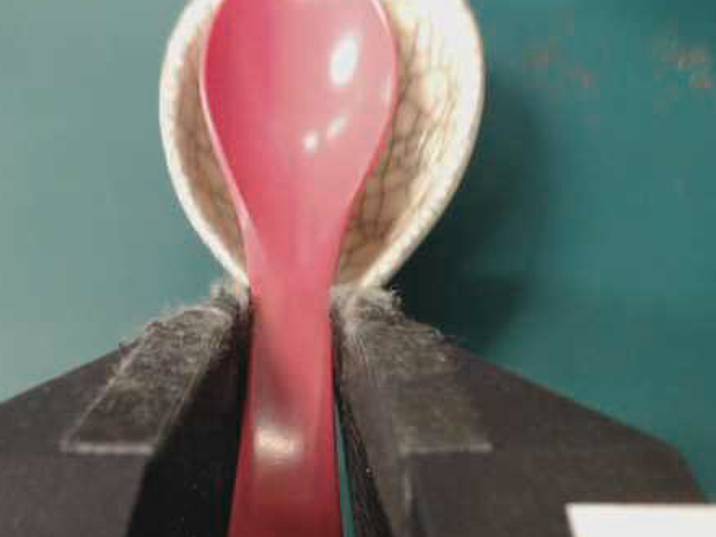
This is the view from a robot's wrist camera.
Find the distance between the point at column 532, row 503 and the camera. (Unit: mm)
83 millimetres
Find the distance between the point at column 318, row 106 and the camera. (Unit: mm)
192 millimetres
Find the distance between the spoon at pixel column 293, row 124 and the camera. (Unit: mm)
190 millimetres
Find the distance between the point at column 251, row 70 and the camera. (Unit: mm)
196 millimetres
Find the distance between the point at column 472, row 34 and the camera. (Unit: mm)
197 millimetres
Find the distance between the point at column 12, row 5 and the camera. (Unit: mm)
246 millimetres
